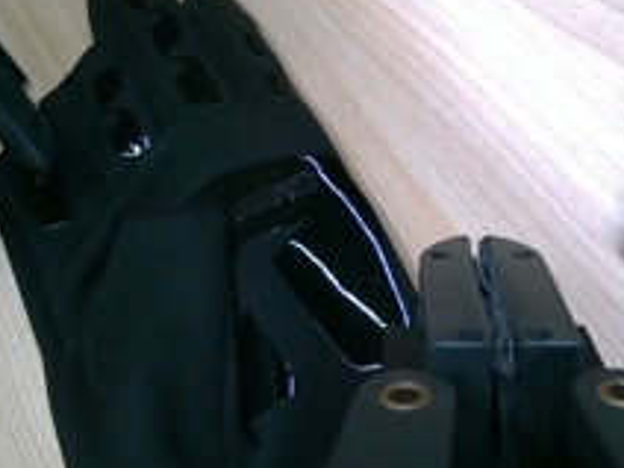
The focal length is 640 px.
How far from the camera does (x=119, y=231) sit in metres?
0.185

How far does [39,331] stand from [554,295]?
149mm

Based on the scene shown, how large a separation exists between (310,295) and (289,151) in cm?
4.3

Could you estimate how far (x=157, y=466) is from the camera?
0.156 m

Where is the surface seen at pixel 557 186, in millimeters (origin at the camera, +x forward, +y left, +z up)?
(166, -67, 13)

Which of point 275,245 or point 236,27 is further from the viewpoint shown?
point 236,27

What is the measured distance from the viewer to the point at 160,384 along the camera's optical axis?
0.164 m

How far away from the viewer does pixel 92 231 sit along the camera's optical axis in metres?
0.188

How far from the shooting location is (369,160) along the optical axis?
18.6 cm

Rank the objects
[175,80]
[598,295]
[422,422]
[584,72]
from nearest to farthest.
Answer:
[422,422] → [598,295] → [584,72] → [175,80]

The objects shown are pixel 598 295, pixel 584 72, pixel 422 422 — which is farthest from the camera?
pixel 584 72

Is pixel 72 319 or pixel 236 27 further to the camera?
pixel 236 27

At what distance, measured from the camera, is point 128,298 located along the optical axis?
176 mm

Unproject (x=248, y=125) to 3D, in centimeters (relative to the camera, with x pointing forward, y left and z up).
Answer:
(18.6, 1.7, 3.1)

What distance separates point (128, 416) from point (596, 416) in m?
0.128

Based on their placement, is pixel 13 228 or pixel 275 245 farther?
pixel 13 228

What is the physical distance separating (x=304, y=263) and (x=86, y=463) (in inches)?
2.83

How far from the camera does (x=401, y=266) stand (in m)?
0.166

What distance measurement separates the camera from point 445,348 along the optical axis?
2.96 inches

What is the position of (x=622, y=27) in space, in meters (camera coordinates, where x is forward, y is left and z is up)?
(0.177, -0.092, 0.061)

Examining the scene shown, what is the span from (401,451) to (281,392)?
3.64 inches

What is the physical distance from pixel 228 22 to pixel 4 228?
0.294 feet

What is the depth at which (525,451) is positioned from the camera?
0.246 ft
